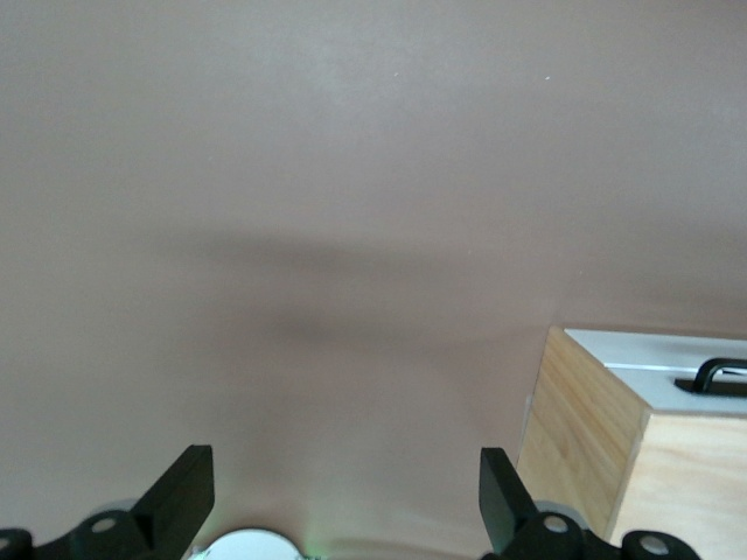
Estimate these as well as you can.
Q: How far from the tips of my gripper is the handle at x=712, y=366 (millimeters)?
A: About 421 millimeters straight-line.
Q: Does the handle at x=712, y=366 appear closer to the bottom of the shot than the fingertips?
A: No.
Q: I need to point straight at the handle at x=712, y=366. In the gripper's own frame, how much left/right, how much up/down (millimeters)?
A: It's 329 millimeters right and 39 millimeters down in the gripper's frame.
